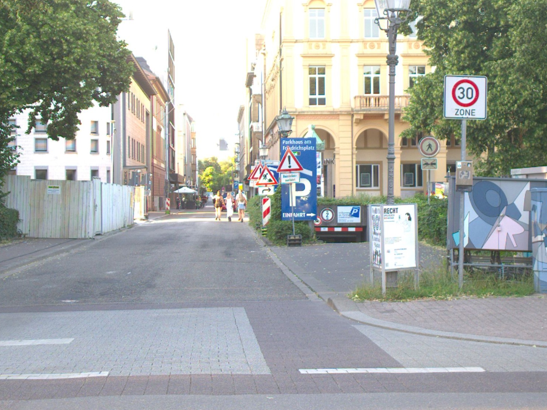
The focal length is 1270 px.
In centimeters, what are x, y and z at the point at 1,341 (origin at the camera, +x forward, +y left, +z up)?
(1318, 284, -141)

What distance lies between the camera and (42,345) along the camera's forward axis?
497 inches

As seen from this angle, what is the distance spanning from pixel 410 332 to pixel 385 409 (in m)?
5.38

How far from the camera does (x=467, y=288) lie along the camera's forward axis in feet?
56.1

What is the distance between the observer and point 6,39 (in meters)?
38.1

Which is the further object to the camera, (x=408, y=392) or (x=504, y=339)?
(x=504, y=339)

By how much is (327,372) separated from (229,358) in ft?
4.09

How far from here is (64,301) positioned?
18.9 meters

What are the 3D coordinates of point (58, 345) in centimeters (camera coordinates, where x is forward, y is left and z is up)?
(1259, 214, -139)

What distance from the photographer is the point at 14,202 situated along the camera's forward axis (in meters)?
43.5

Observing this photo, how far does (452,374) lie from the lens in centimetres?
1024

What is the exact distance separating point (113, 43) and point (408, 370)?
31.0 metres

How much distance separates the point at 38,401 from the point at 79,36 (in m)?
30.4

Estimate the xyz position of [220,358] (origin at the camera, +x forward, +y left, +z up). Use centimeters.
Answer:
(1133, 47, -136)

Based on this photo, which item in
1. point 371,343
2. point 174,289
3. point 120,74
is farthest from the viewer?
point 120,74

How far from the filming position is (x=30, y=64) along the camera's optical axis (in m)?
37.8

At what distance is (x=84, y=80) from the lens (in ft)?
153

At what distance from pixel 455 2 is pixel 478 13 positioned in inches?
47.7

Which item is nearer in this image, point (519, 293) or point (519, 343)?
point (519, 343)

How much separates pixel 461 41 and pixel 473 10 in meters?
1.33

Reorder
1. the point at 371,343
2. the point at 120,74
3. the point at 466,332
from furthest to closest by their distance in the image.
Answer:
1. the point at 120,74
2. the point at 466,332
3. the point at 371,343

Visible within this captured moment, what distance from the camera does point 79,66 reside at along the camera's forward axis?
3808 centimetres

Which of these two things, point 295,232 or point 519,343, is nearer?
point 519,343
